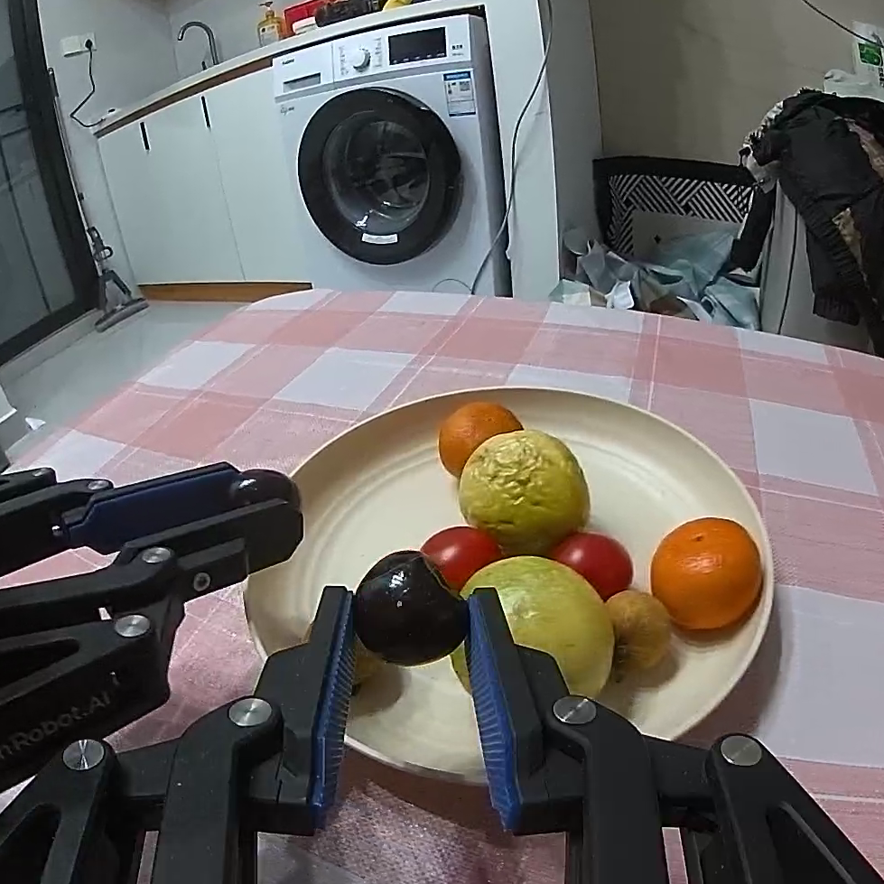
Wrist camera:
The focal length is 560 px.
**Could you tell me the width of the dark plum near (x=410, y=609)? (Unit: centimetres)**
2.2 centimetres

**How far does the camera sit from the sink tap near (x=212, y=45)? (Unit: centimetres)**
196.9 centimetres

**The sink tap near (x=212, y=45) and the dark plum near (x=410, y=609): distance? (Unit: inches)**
116.8 inches

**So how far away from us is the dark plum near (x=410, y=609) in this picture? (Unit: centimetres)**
11.0 centimetres

